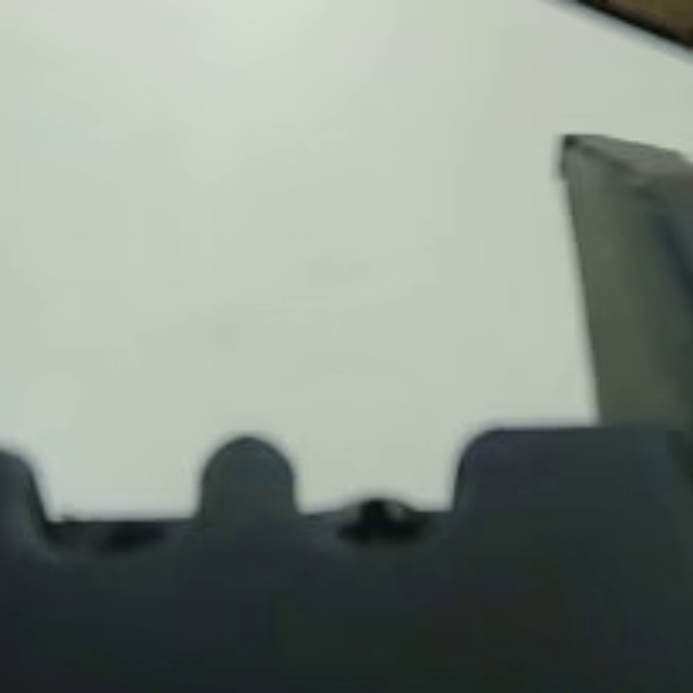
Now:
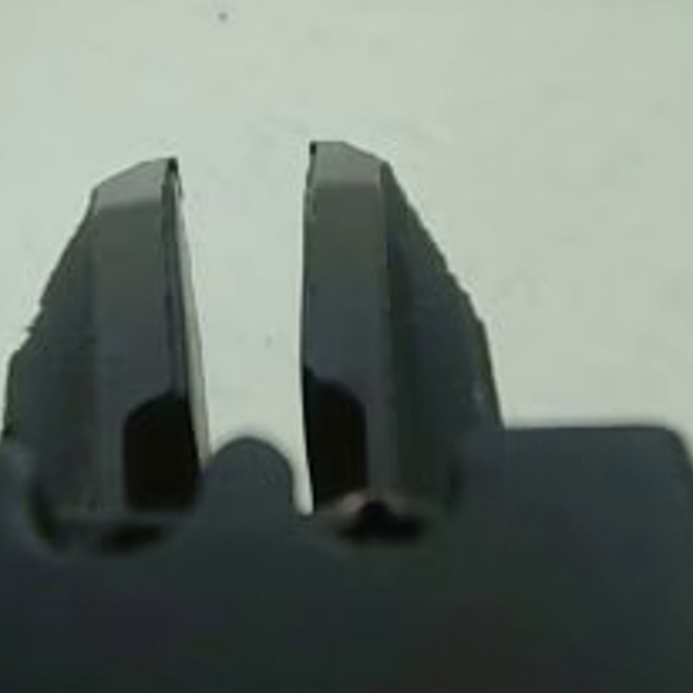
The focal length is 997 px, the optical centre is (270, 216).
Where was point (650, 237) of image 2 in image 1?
hidden
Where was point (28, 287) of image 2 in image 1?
hidden
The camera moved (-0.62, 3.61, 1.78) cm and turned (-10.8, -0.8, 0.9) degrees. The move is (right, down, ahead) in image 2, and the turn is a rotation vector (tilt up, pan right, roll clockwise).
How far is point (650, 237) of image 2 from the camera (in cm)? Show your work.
In image 1: hidden, so can't triangulate
Depth ≈ 25.1 cm
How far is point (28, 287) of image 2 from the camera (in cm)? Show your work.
In image 1: hidden, so can't triangulate
Depth ≈ 20.7 cm
